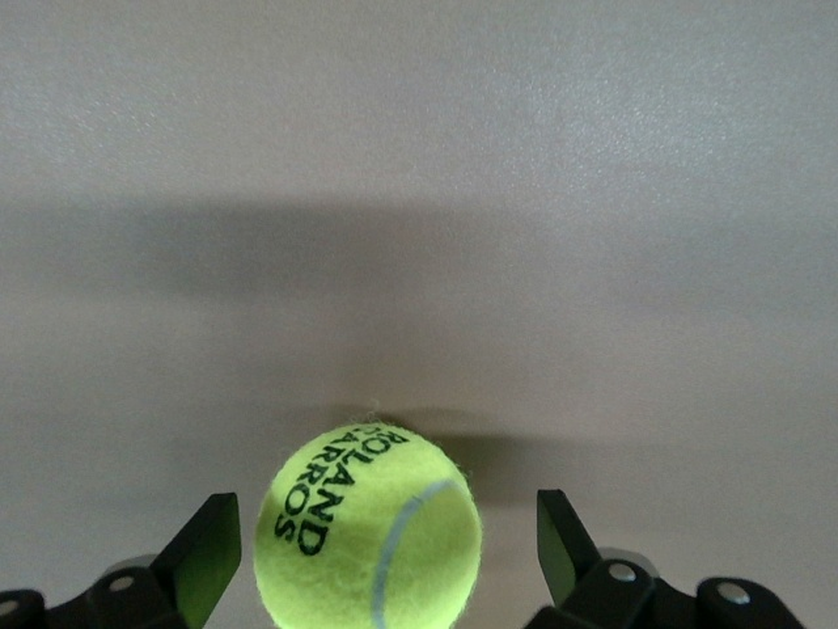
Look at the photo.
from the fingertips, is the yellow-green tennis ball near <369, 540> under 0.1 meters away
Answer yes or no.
Yes.

